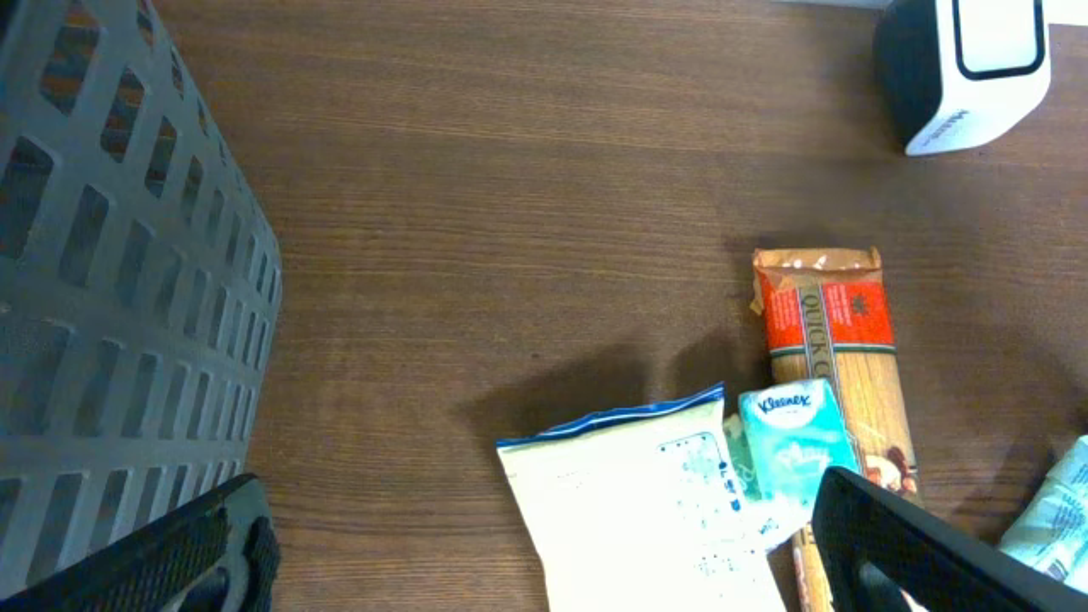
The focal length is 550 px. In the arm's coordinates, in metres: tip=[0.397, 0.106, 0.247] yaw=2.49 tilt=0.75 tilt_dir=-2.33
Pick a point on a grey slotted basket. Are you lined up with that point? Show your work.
Grey slotted basket: pixel (141, 286)
Where the gripper would land if lowered vertically: (504, 479)
Error right in the picture ≈ -0.130 m
Error up in the picture ≈ 0.065 m
Picture right, in the arm's axes = (cos(yaw), sin(yaw)) = (cos(2.49), sin(2.49)) = (-0.795, 0.606)
Picture up, in the arm's axes = (-sin(yaw), cos(yaw)) = (-0.606, -0.795)
Move = error right × picture right + error up × picture up = -0.130 × (-0.795, 0.606) + 0.065 × (-0.606, -0.795) = (0.064, -0.130) m
Goal = tip + move = (0.397, 0.106) + (0.064, -0.130) = (0.461, -0.024) m
Length of the move = √(0.064² + (-0.130)²) = 0.145 m
Lined up (within 0.02 m)? 0.145 ≥ 0.02, so no
